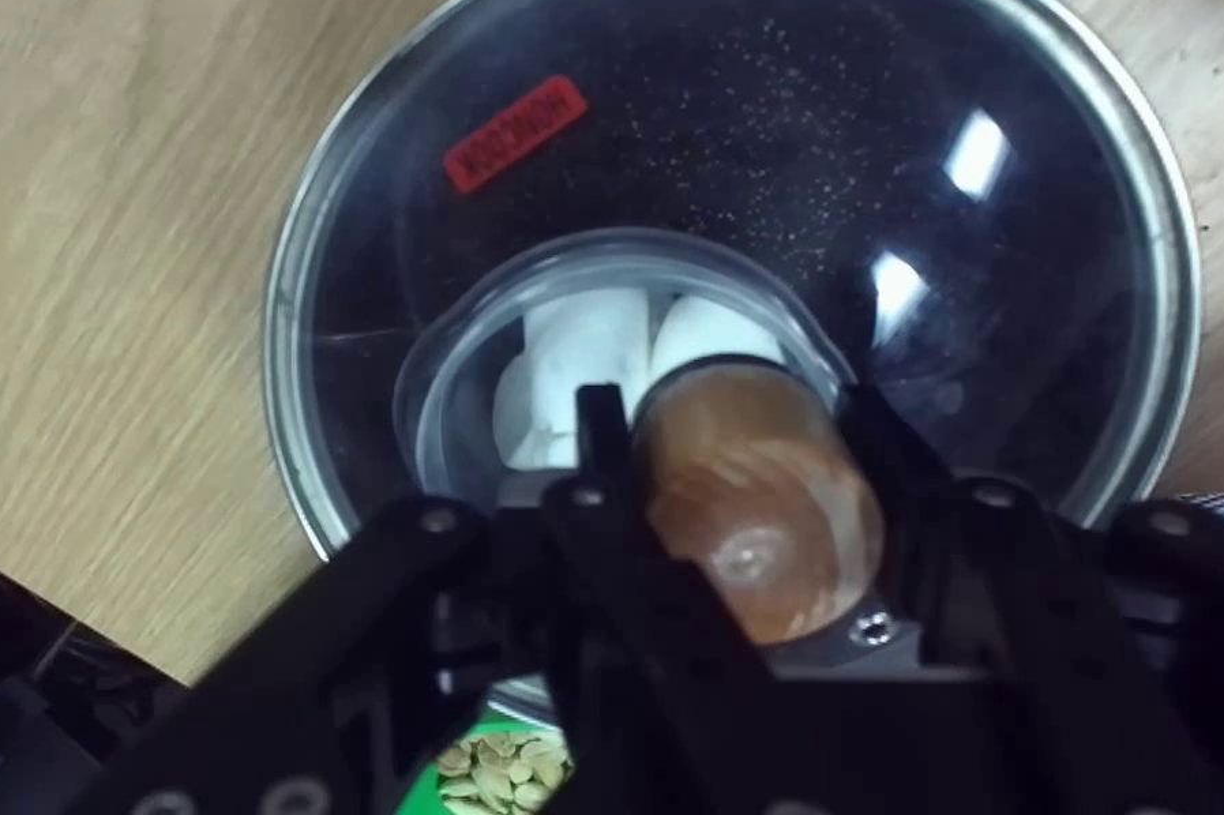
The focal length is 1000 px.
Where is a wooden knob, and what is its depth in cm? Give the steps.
Location: (759, 492)
Opposite edges: (685, 372), (828, 623)
Span in the image = sqrt((828 - 685)**2 + (623 - 372)**2) = 289 px
Physical span ~ 4.3 cm
Distance from the camera = focal length * physical span / span in the image = 1000 * 4.3 / 289 = 14.9 cm
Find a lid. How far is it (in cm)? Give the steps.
Location: (814, 97)
Opposite edges: (284, 239), (1183, 204)
Span in the image = sqrt((1183 - 284)**2 + (239 - 204)**2) = 900 px
Physical span ~ 15.7 cm
Distance from the camera = focal length * physical span / span in the image = 1000 * 15.7 / 900 = 17.4 cm
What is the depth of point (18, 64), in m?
0.25
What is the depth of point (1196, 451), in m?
0.27
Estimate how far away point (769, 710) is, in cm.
8.0
